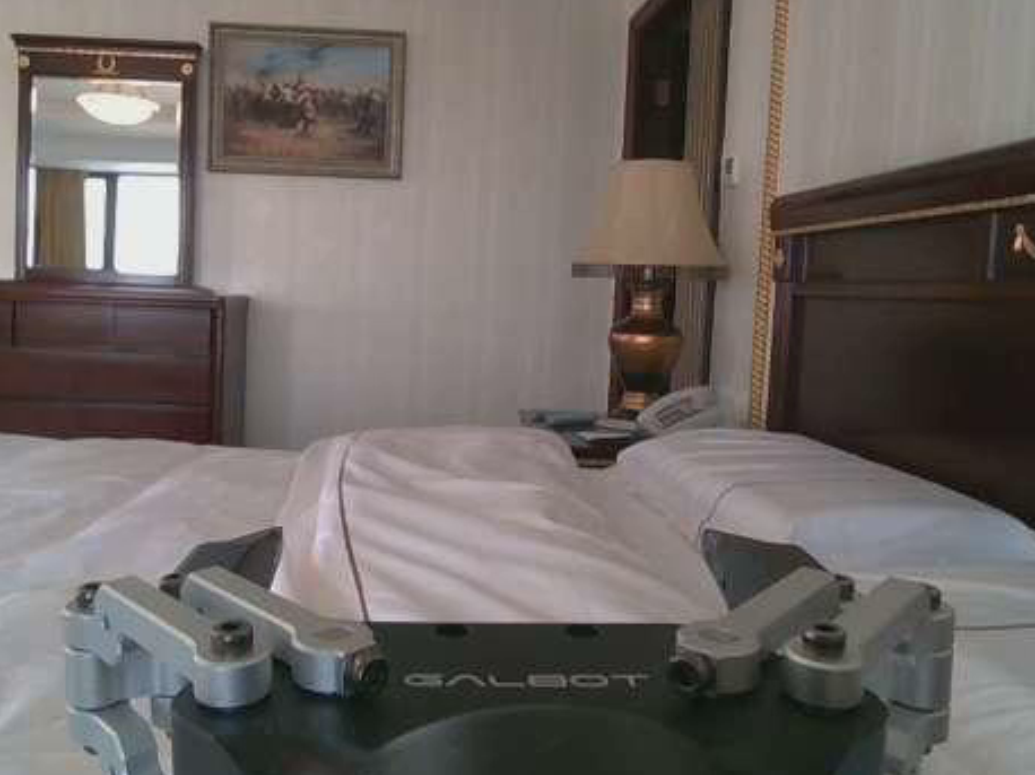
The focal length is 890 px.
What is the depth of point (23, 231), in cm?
355.4
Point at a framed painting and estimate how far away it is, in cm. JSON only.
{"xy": [306, 98], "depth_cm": 363.2}
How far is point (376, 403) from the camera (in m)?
3.75
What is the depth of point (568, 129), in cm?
371.4
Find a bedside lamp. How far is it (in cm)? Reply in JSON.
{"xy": [651, 229], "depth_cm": 236.9}
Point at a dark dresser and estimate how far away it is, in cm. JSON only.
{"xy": [64, 360], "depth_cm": 319.0}
